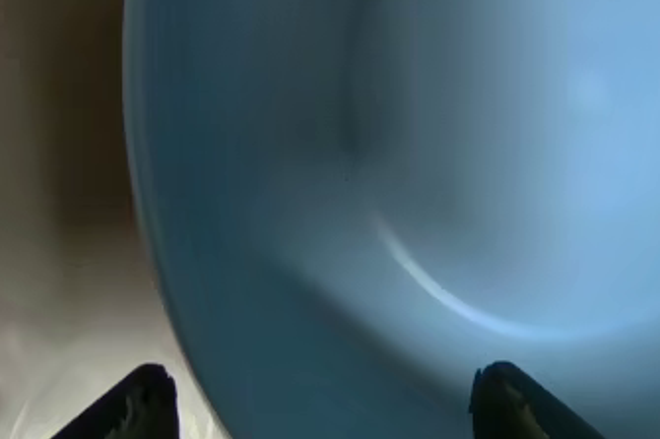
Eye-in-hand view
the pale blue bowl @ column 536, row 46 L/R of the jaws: Right.
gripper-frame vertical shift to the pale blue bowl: Up 3.6 centimetres.
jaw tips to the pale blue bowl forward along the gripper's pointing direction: 6.6 centimetres.
